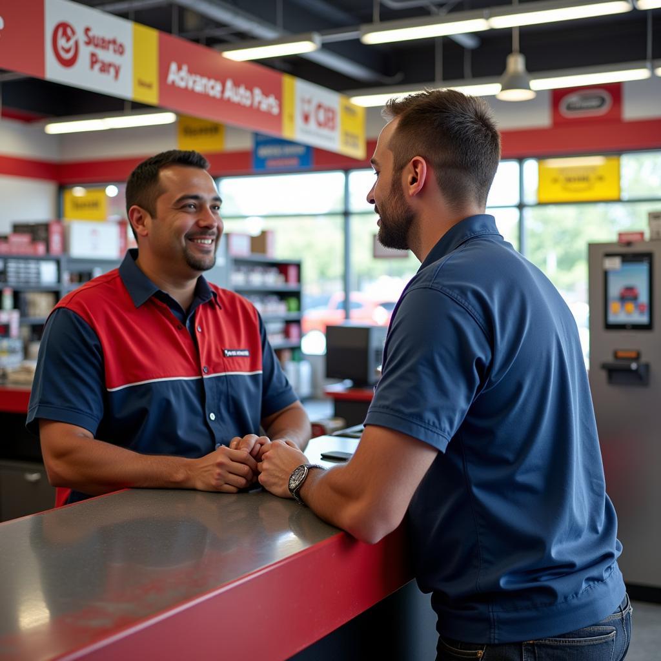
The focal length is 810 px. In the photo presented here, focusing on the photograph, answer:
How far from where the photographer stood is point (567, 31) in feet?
32.8

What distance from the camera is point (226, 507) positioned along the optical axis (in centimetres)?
163

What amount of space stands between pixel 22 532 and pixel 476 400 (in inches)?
32.9

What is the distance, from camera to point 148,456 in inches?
76.4

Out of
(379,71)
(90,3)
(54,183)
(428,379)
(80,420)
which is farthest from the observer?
(54,183)

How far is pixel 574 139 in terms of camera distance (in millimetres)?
10234

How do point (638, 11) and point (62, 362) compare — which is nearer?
point (62, 362)

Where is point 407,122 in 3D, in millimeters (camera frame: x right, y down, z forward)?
(146, -394, 1539)

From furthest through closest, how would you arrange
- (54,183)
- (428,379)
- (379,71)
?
(54,183), (379,71), (428,379)

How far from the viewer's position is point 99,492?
6.73 feet

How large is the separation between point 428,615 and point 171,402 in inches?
33.7

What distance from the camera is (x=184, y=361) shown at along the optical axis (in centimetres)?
224

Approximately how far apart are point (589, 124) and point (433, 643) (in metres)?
9.29

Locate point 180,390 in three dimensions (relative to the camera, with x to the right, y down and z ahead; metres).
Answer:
(-0.41, 0.16, 2.20)

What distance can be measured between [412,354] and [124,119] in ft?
30.5

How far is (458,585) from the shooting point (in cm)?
141

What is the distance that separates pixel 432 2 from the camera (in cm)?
880

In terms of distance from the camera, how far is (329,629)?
1373mm

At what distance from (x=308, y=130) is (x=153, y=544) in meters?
7.08

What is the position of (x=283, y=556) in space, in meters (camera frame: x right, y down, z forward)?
(-0.08, 0.36, 1.29)

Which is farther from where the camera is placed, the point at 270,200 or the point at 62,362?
the point at 270,200

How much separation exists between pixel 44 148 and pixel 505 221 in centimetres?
808

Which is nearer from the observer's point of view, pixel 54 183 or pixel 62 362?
pixel 62 362
